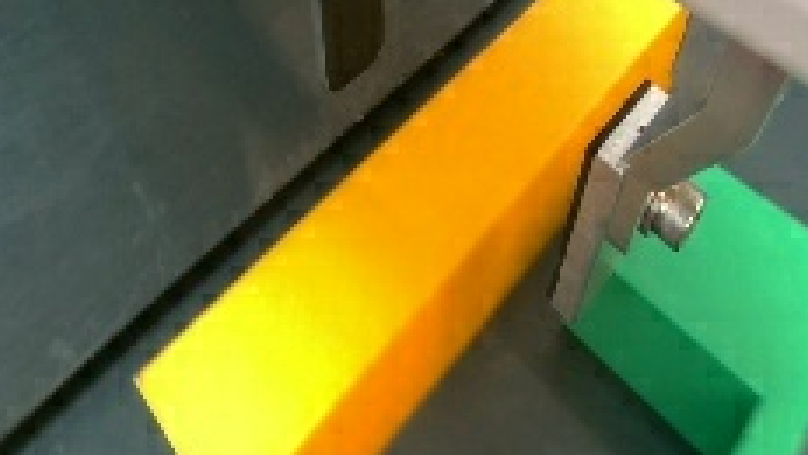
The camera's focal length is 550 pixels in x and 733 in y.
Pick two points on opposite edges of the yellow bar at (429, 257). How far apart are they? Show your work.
Actual size ≈ 5.4 cm
Opposite edges: (341, 186), (493, 310)
Size in pixels = √((493 - 341)² + (310 - 186)²) = 196 px
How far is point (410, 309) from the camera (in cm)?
12.9
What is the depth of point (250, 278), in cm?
13.4
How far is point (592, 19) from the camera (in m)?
0.179
